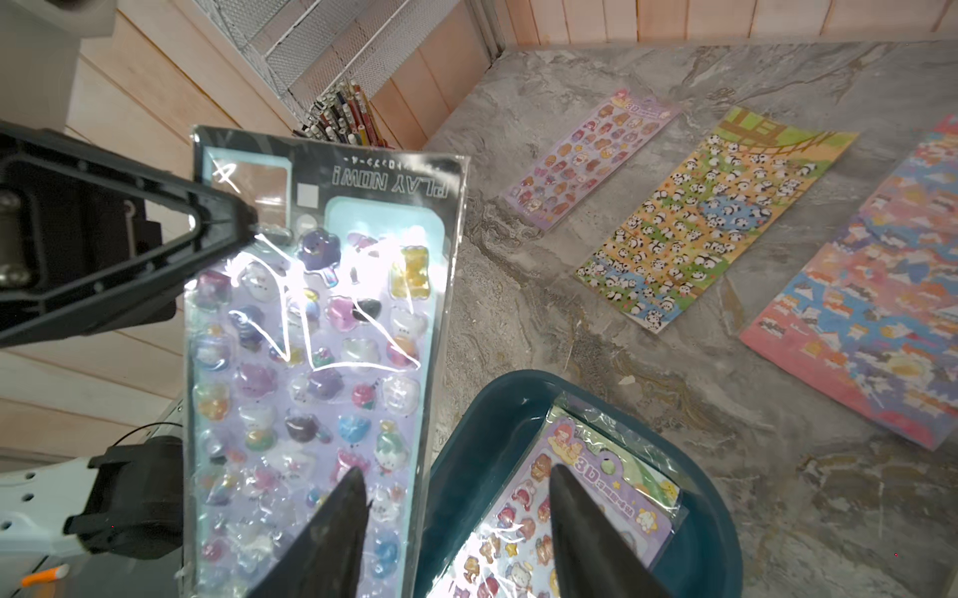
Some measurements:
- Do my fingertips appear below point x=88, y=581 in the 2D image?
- No.
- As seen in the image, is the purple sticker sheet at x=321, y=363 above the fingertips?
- Yes.
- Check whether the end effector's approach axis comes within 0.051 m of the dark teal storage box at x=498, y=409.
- no
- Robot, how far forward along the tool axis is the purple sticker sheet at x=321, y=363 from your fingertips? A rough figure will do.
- It's 3 cm.
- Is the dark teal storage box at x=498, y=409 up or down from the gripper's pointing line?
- The gripper should go down.
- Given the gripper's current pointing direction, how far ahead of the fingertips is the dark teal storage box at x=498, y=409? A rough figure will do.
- I'd say 14 cm.
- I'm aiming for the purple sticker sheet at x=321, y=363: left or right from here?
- That's left.
